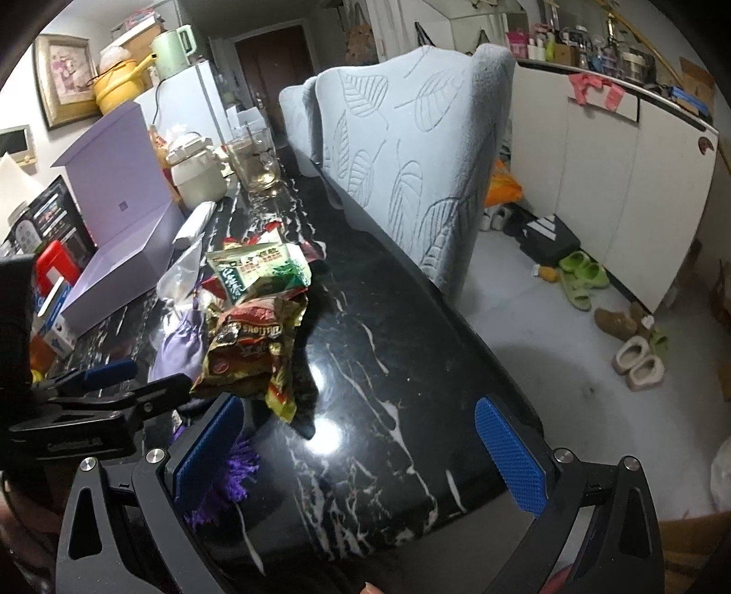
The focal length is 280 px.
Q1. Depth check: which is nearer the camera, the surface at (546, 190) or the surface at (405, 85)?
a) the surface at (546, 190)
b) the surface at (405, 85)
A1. b

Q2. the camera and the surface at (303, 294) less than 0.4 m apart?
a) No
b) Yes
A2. b

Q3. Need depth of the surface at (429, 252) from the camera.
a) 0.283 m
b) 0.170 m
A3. a

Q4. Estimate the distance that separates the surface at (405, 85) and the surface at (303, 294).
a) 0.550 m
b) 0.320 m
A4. b

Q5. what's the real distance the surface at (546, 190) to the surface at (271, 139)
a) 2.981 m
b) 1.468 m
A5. b

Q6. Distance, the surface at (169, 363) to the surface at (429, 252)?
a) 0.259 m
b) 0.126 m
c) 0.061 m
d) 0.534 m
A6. a

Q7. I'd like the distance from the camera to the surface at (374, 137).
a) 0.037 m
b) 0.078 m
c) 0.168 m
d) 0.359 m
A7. d

